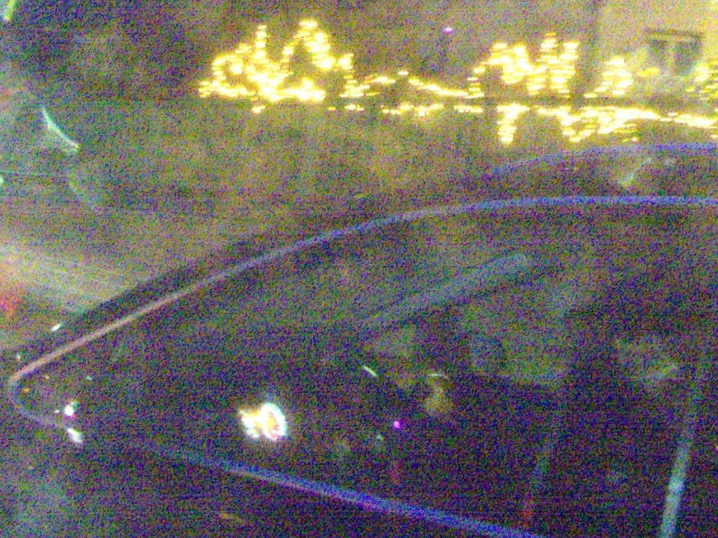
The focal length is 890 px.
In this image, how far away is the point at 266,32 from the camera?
17868mm

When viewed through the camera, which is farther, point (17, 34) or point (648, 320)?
point (17, 34)

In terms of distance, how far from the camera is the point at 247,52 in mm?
18754

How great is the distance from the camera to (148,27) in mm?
32954

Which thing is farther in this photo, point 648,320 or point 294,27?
point 294,27

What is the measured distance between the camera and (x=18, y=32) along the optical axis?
3730cm

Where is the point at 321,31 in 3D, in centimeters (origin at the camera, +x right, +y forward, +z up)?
(-77, 1763, 460)

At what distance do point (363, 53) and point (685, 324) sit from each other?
17.4 m

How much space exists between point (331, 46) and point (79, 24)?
21.4 meters

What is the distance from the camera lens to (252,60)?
59.6ft

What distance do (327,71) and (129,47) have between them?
18.7 m

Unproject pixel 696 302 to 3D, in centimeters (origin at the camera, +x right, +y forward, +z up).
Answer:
(50, 135, -5)

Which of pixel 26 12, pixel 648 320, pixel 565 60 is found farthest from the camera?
pixel 26 12

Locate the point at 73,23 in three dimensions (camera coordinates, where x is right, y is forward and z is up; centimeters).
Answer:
(-1137, 3439, 940)

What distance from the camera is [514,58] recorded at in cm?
1743

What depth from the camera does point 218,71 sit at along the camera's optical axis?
62.6 feet

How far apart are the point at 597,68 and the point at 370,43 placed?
21.1ft

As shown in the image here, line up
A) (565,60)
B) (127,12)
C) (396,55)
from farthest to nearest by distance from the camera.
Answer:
(127,12), (396,55), (565,60)

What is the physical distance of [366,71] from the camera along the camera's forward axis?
18.2m

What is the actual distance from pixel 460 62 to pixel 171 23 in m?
11.0

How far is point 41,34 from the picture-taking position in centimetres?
3180

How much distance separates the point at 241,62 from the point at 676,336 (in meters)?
17.7
